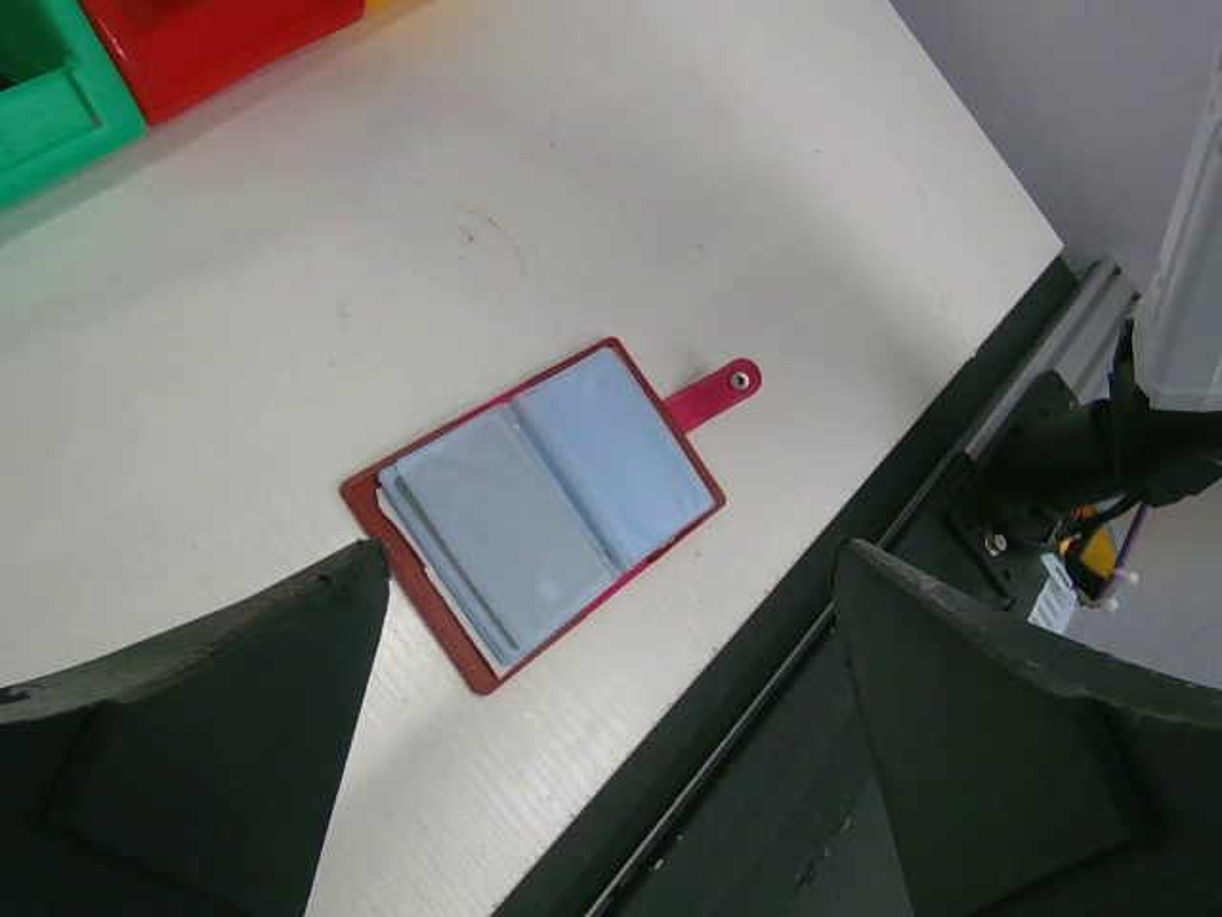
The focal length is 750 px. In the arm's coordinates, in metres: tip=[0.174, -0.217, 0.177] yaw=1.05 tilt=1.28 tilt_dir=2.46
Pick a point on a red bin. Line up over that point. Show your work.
Red bin: at (176, 48)
Spot straight below the gripper: (406, 648)
Error right in the picture ≈ -0.115 m
Error up in the picture ≈ 0.206 m
Picture right, in the arm's axes = (cos(yaw), sin(yaw)) = (cos(1.05), sin(1.05)) = (0.498, 0.867)
Picture up, in the arm's axes = (-sin(yaw), cos(yaw)) = (-0.867, 0.498)
Move = error right × picture right + error up × picture up = -0.115 × (0.498, 0.867) + 0.206 × (-0.867, 0.498) = (-0.236, 0.003) m
New position = tip + move = (0.174, -0.217) + (-0.236, 0.003) = (-0.062, -0.214) m
Distance to move = √((-0.236)² + 0.003²) = 0.236 m
Already lined up (within 0.02 m)? 0.236 ≥ 0.02, so no
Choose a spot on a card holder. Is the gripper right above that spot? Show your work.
Card holder: at (520, 514)
Spot straight below the gripper: (406, 648)
Error right in the picture ≈ 0.041 m
Error up in the picture ≈ 0.057 m
Picture right, in the arm's axes = (cos(yaw), sin(yaw)) = (cos(1.05), sin(1.05)) = (0.498, 0.867)
Picture up, in the arm's axes = (-sin(yaw), cos(yaw)) = (-0.867, 0.498)
Move = error right × picture right + error up × picture up = 0.041 × (0.498, 0.867) + 0.057 × (-0.867, 0.498) = (-0.029, 0.064) m
New position = tip + move = (0.174, -0.217) + (-0.029, 0.064) = (0.145, -0.153) m
Distance to move = √((-0.029)² + 0.064²) = 0.070 m
Lined up (within 0.02 m)? 0.070 ≥ 0.02, so no
